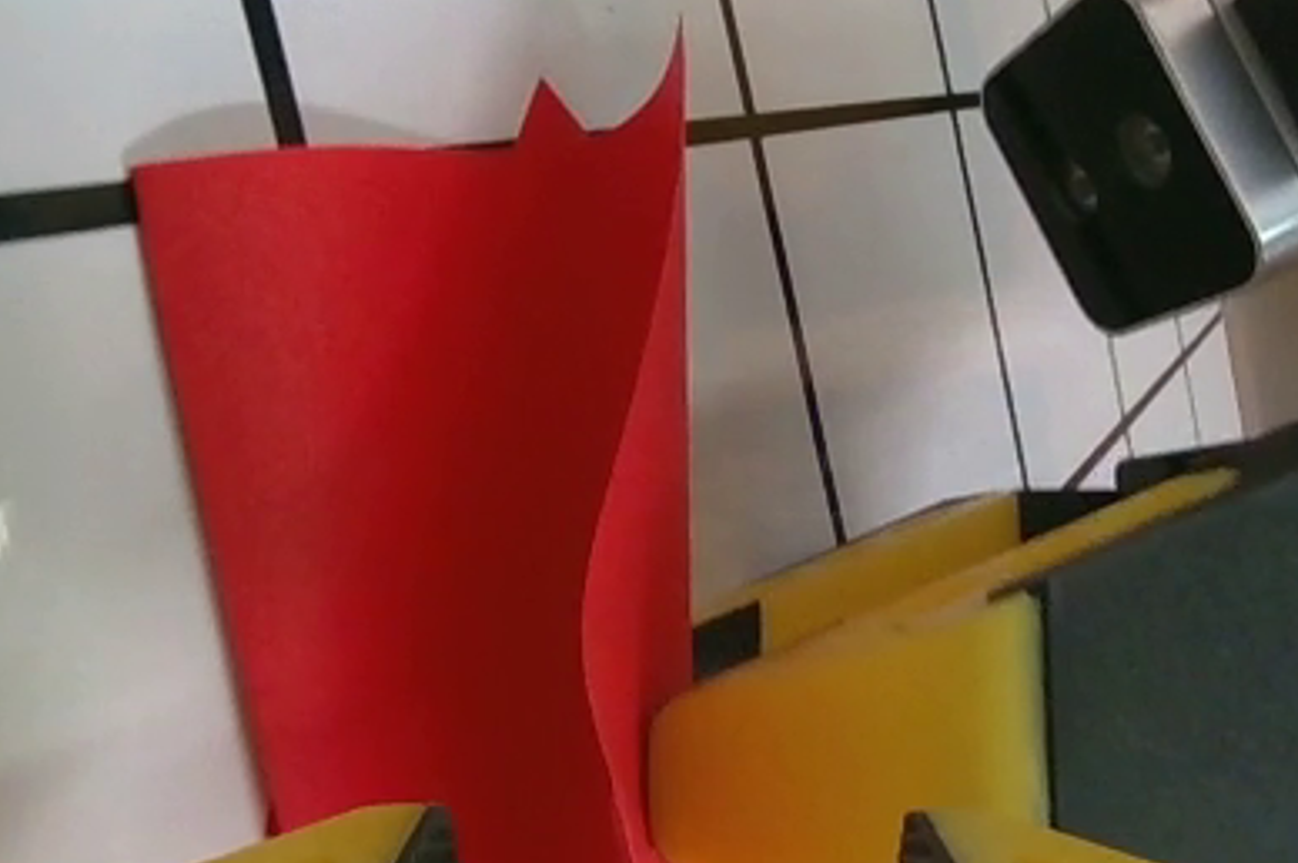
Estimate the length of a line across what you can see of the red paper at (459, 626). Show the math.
True span ≈ 4.7 cm
Edge pixels: (228, 636), (686, 617)
Apparent span = sqrt((686 - 228)^2 + (636 - 617)^2) = 458 px
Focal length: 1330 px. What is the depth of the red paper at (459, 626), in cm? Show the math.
Distance from the camera = focal length * true span / apparent span = 1330 * 4.7 / 458 = 13.6 cm
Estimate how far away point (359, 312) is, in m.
0.132
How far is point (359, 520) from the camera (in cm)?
13.0
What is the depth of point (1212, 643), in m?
0.111
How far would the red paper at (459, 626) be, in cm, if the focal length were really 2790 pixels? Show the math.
Distance from the camera = focal length * true span / apparent span = 2790 * 4.7 / 458 = 28.6 cm
